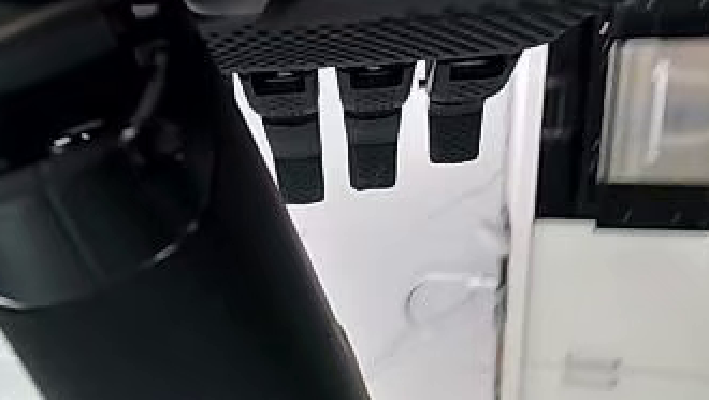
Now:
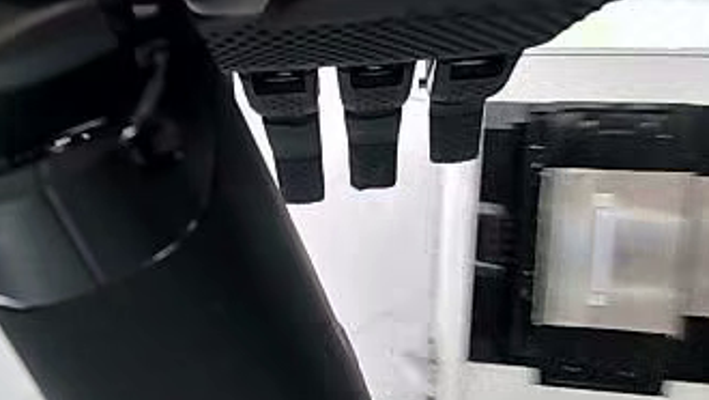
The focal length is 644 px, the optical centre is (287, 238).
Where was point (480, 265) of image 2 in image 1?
[547, 134]
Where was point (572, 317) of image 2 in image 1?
[629, 175]
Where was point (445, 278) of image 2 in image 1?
[516, 155]
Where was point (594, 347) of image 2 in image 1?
[646, 196]
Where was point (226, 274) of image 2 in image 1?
on the gripper
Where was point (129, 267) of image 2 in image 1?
on the gripper
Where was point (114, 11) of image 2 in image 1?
on the gripper
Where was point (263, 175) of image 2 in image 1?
on the gripper
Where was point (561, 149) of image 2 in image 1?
[620, 24]
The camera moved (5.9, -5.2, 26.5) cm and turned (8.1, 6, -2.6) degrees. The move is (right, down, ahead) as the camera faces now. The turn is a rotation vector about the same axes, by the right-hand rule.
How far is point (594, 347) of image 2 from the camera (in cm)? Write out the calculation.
In image 1: (646, 196)
Lens distortion: small
Without the rotation = (646, 196) rotated by (-8.1, -6, 2.6) degrees = (562, 301)
Parallax in y = 301 - 347 = -46 px
Pixels from centre = 301 - 238 = 63 px
Depth = (focal length * move down - pixels from centre * move ahead) / parallax = (644 * (-5.2) - 63 * 26.5) / (-46) = (-3348.8 - 1669.5) / (-46) = -5018.3 / (-46) = 109.1 cm
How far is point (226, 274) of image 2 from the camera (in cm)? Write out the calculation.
In image 1: it moves with the camera, so can't triangulate
Estimated depth ≈ 6.7 cm
